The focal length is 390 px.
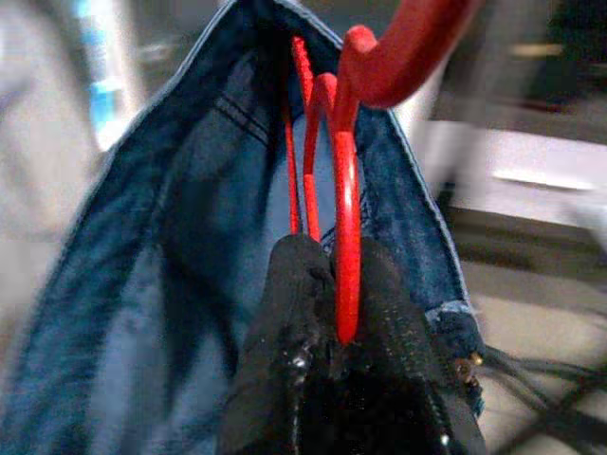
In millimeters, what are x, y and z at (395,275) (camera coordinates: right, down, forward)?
(17, 10, 73)

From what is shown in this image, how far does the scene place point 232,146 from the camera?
189 mm

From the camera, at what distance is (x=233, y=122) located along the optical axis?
186mm

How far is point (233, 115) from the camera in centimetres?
18.5

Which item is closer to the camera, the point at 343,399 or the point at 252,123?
the point at 343,399

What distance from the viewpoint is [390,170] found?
0.143 meters

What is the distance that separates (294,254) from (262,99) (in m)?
0.132

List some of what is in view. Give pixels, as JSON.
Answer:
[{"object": "red hanger", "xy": [342, 218]}]

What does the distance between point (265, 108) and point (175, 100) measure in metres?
0.048

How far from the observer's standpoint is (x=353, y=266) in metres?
0.065

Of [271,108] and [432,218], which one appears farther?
[271,108]

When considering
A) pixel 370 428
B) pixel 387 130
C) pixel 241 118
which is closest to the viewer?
pixel 370 428

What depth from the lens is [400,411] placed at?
0.179 ft

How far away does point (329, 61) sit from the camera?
14.0cm

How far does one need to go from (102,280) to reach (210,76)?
0.323ft

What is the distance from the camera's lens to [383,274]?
71 millimetres

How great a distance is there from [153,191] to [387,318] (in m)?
0.141

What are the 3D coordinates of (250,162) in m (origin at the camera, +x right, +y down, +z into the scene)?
(-0.028, -0.031, 0.197)
